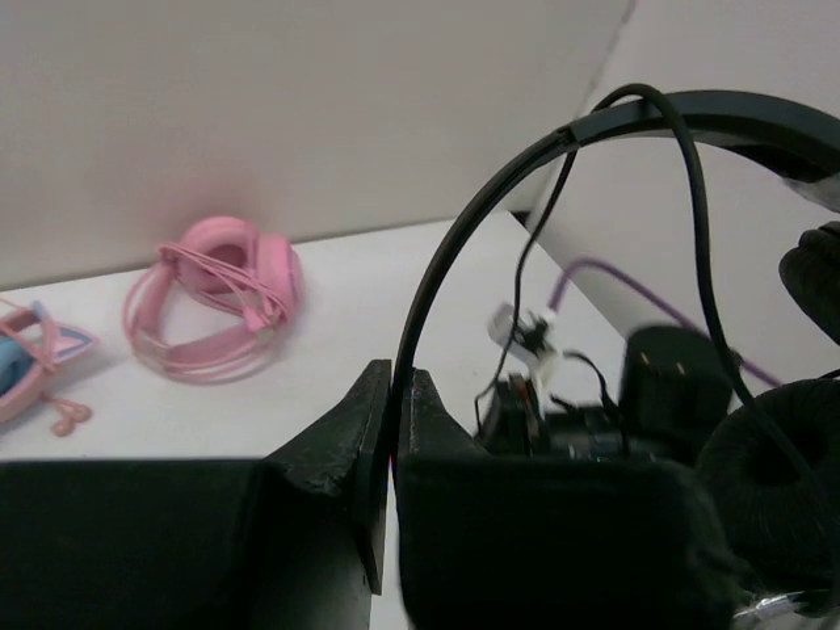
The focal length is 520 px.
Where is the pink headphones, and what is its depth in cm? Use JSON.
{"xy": [238, 269], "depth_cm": 59.1}
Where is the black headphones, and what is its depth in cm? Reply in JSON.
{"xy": [771, 512], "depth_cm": 14.4}
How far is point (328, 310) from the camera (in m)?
0.705
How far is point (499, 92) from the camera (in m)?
0.734
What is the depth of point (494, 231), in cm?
93.0
